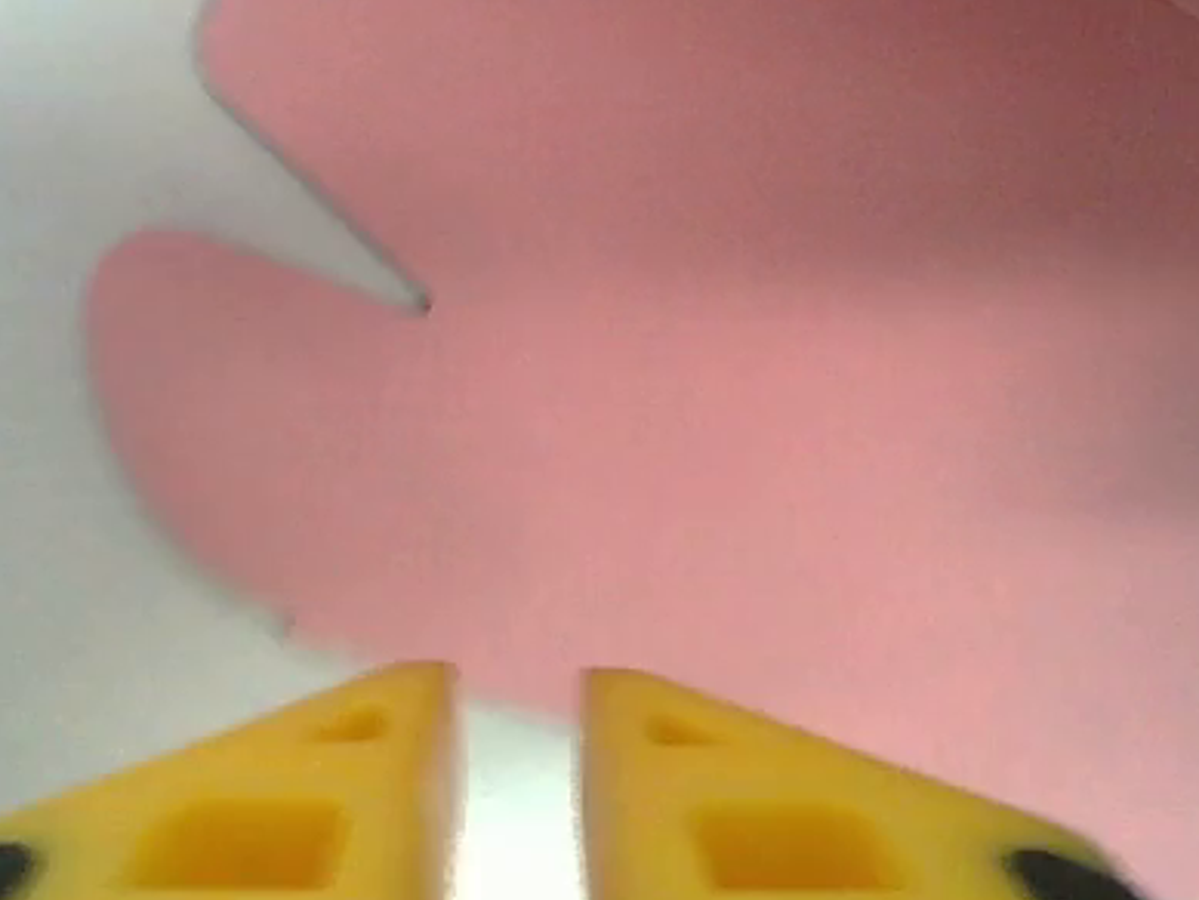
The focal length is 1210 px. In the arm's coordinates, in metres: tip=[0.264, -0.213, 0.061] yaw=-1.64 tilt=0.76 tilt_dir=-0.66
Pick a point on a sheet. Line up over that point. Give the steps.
Sheet: pixel (781, 251)
Going straight down, the gripper lands at: (357, 651)
Gap right in the image ≈ 0.057 m
Gap up in the image ≈ 0.049 m
Image right, in the arm's axes = (cos(yaw), sin(yaw)) = (cos(-1.64), sin(-1.64)) = (-0.069, -0.998)
Image up, in the arm's axes = (-sin(yaw), cos(yaw)) = (0.998, -0.069)
Move = gap right * image right + gap up * image up = 0.057 * (-0.069, -0.998) + 0.049 * (0.998, -0.069) = (0.045, -0.060) m
Target = tip + move = (0.264, -0.213) + (0.045, -0.060) = (0.309, -0.273) m
Distance to move = sqrt(0.045^2 + (-0.060)^2) = 0.075 m
Lined up before the move (within 0.02 m)? 0.075 >= 0.02, so no
